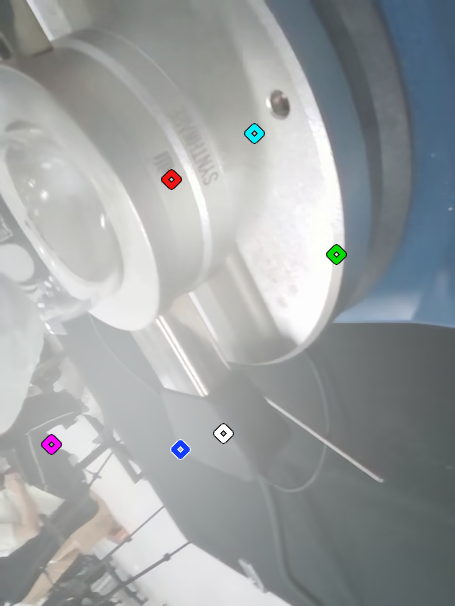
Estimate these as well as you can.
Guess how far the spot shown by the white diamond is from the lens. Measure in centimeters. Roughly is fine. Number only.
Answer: 17
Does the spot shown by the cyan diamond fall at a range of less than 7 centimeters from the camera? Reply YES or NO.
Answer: NO
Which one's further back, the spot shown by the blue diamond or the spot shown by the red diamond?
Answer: spot shown by the blue diamond
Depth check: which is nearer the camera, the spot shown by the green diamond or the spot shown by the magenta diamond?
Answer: spot shown by the green diamond
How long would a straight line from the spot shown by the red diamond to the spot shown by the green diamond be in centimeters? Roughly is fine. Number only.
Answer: 4
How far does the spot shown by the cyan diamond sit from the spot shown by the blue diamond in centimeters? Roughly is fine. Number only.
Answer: 50
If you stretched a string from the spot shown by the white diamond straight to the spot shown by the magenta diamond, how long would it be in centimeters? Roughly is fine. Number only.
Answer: 313
